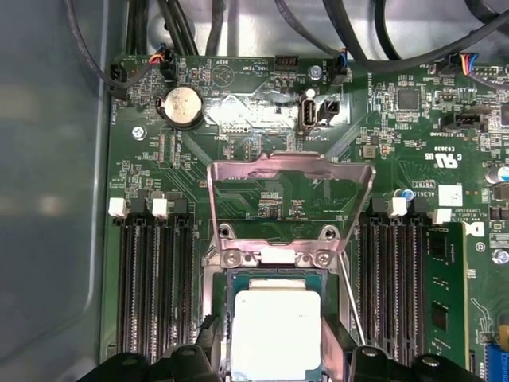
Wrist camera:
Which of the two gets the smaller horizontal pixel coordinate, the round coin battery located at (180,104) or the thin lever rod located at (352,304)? The round coin battery
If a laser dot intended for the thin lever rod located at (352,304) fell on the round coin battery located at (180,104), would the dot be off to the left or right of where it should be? Left
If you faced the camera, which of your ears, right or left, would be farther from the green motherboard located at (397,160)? Right
